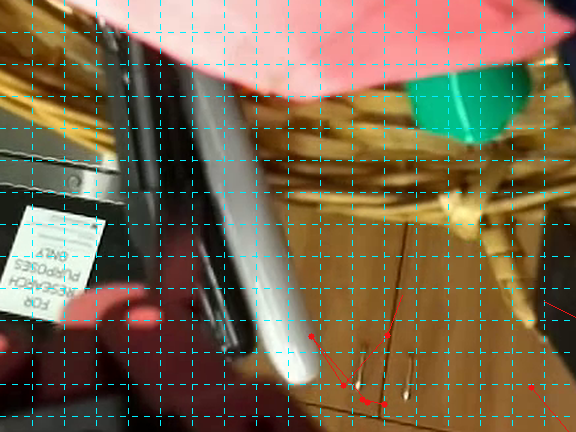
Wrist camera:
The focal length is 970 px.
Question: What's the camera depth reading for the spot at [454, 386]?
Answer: About 2.22m from the camera.

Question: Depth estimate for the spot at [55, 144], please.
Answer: I'd estimate 2.46m.

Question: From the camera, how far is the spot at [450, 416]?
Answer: About 2.19m from the camera.

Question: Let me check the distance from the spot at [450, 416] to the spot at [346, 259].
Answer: 0.43m or so.

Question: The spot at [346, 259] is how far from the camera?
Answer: 2.36m or so.

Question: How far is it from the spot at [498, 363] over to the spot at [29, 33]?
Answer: About 2.17m.

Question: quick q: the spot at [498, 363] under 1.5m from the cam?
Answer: nope

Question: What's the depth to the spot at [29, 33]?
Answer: Maybe 0.15m.

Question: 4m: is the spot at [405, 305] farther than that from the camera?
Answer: nope

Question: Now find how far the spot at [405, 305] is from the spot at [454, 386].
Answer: Looks like 0.21m.

